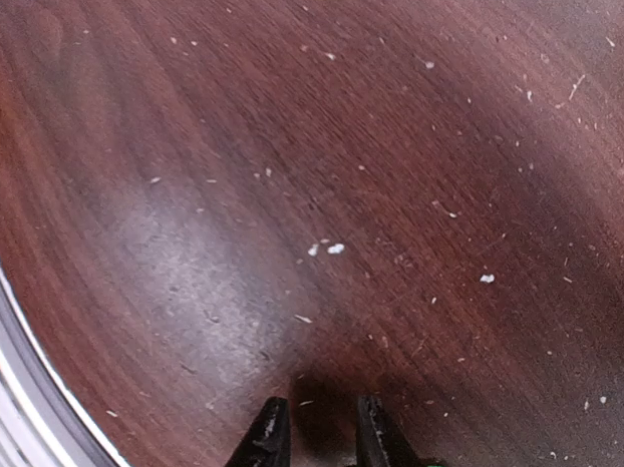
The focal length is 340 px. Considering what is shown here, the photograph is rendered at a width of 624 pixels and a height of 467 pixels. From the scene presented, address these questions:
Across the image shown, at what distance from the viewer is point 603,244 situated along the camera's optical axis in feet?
0.31

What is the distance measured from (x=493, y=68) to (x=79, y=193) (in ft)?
0.54

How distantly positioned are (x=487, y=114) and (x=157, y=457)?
0.18 m

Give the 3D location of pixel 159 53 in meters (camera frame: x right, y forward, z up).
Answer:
(-0.061, 0.113, 0.071)

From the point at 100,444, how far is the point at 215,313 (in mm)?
90

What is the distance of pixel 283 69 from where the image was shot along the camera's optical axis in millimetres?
108

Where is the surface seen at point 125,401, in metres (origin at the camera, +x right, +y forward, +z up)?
(-0.072, 0.107, -0.065)

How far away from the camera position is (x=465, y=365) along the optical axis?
9.9 centimetres

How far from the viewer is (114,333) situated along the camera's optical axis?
0.11 meters

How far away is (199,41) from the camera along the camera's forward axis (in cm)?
11.2

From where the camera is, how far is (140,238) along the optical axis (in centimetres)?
10.9

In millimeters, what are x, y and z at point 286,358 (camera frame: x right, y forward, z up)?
(-8, 103, -40)

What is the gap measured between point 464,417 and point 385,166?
0.09m

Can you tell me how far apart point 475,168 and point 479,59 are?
4.3 cm

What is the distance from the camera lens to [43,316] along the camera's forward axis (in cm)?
11.2

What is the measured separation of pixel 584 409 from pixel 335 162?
138mm

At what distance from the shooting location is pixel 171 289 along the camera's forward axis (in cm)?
10.8

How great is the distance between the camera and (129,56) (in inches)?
4.49
